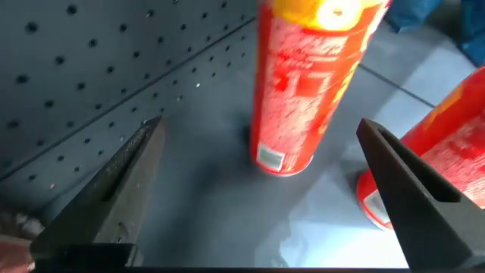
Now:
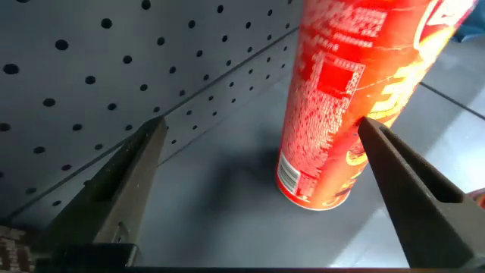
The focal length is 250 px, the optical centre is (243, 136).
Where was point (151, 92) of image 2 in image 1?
[118, 75]
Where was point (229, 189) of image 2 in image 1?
[196, 163]
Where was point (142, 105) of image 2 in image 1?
[110, 85]
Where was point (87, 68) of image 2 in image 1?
[57, 49]
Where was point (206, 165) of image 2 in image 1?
[174, 144]
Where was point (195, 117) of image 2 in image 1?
[161, 100]
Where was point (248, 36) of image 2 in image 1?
[206, 25]
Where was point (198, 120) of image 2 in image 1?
[165, 103]
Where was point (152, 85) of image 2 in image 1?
[118, 67]
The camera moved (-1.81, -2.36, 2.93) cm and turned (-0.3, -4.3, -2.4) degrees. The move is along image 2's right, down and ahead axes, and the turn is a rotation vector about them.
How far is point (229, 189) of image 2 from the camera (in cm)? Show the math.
In image 1: (196, 163)
Lens distortion: small
With the camera's turn undone = (196, 163) rotated by (0.3, 4.3, 2.4) degrees = (214, 160)
Disparity in y = 160 − 189 = -29 px
Pixels from centre = 160 − 136 = 24 px
Depth = (focal length × move down − pixels from centre × move ahead) ÷ disparity = (250 × (-2.36) − 24 × 2.93) ÷ (-29) = (-590 − 70.32) ÷ (-29) = -660.32 ÷ (-29) = 22.8 cm
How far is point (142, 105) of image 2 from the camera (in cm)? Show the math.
In image 1: (110, 85)
Lens distortion: small
With the camera's turn undone = (110, 85) rotated by (0.3, 4.3, 2.4) degrees = (135, 81)
Disparity in y = 81 − 105 = -24 px
Pixels from centre = 81 − 136 = -55 px
Depth = (focal length × move down − pixels from centre × move ahead) ÷ disparity = (250 × (-2.36) − (-55) × 2.93) ÷ (-24) = (-590 − (-161.15)) ÷ (-24) = -428.85 ÷ (-24) = 17.9 cm
